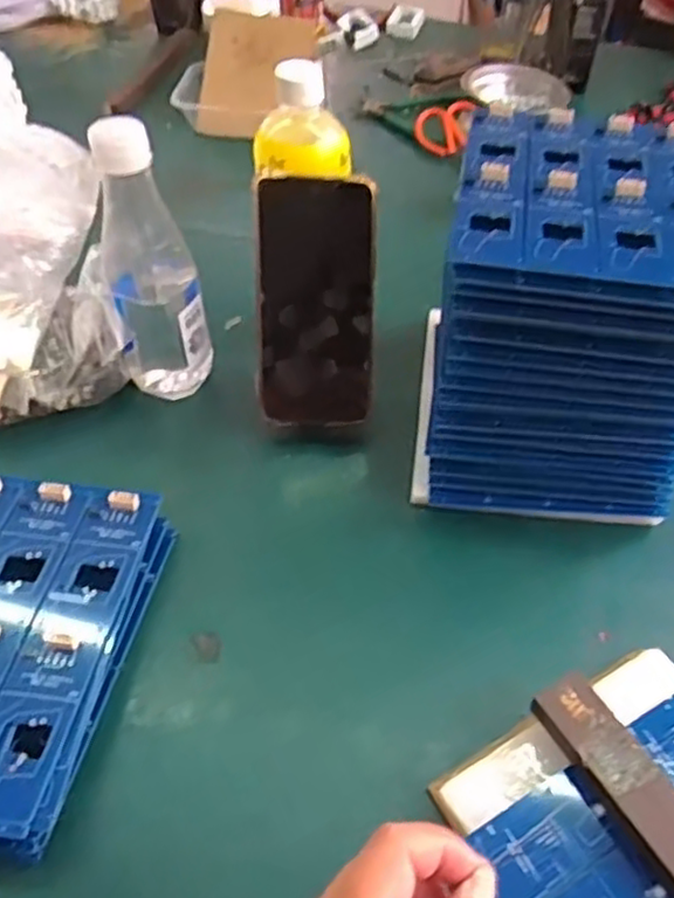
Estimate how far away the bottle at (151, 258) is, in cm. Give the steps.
Endpoints: (111, 116), (181, 400)
Real size ≈ 19.9 cm
Size in the image = sqrt((181 - 111)^2 + (400 - 116)^2) = 292 px
Focal length ≈ 740 px
Depth = focal length * real size / size in the image = 740 * 19.9 / 292 = 50.4 cm
